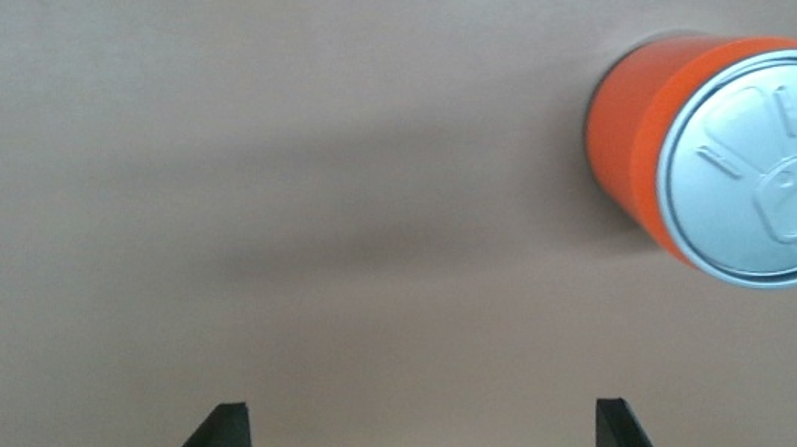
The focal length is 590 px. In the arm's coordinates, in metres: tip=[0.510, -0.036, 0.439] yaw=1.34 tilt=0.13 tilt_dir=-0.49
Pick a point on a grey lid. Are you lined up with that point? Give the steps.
Grey lid: at (784, 161)
Going straight down, the gripper lands at: (462, 147)
Gap right in the picture ≈ 0.218 m
Gap up in the picture ≈ 0.024 m, after correcting for the viewing angle (in raw pixels, the point is below the landing spot)
Picture right, in the arm's axes = (cos(yaw), sin(yaw)) = (cos(1.34), sin(1.34)) = (0.229, 0.973)
Picture up, in the arm's axes = (-sin(yaw), cos(yaw)) = (-0.973, 0.229)
Move = gap right × picture right + gap up × picture up = 0.218 × (0.229, 0.973) + 0.024 × (-0.973, 0.229) = (0.027, 0.218) m
New position = tip + move = (0.510, -0.036) + (0.027, 0.218) = (0.537, 0.182) m
Distance to move = √(0.027² + 0.218²) = 0.220 m
Lined up (within 0.02 m)? 0.220 ≥ 0.02, so no
